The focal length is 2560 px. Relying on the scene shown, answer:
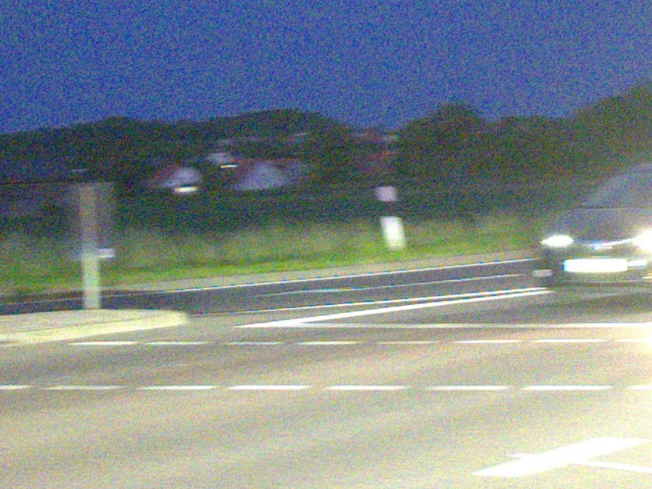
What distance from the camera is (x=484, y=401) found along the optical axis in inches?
650

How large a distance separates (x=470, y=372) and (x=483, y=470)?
5534 millimetres

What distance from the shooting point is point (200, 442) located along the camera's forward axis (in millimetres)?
14618

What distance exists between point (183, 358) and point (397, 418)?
17.2 ft

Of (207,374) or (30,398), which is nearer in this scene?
(30,398)

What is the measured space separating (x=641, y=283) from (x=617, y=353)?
6.17 m

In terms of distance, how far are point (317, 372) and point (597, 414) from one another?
3.86 m

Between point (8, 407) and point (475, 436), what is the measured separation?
11.6 ft

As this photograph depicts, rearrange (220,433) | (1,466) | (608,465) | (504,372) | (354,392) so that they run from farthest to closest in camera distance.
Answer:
(504,372) > (354,392) > (220,433) > (1,466) > (608,465)

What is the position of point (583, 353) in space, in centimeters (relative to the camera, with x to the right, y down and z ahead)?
(199, 84, 1978)

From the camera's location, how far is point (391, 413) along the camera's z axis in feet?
52.1

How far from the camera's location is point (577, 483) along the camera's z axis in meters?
12.3

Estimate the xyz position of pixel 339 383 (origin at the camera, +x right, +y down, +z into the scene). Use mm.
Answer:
(94, 973, 18014)

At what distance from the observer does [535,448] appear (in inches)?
545

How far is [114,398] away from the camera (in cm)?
1744

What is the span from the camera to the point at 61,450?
47.2 feet

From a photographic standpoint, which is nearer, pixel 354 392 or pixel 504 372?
pixel 354 392

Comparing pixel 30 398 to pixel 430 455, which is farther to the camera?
pixel 30 398

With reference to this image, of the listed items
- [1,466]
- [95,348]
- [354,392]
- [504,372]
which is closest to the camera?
[1,466]

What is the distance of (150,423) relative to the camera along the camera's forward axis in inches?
619

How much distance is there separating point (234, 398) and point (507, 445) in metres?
3.60

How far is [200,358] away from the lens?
67.9ft

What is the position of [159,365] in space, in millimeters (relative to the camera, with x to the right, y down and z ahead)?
(-1289, 936, 19977)
